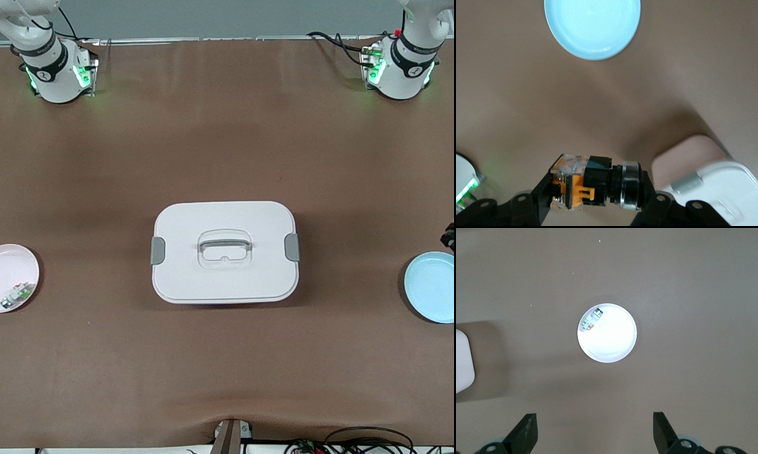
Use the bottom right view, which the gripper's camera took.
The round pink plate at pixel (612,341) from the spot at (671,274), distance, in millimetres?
About 279 mm, straight-line.
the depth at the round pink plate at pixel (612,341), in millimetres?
629 mm from the camera.
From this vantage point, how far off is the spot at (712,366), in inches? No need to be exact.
The camera is 25 in from the spot at (712,366).
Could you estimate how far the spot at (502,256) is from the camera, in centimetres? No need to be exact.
Around 62 cm.
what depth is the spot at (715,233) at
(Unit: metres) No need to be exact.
Its depth is about 0.60 m.
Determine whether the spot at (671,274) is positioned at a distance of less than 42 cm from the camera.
No.
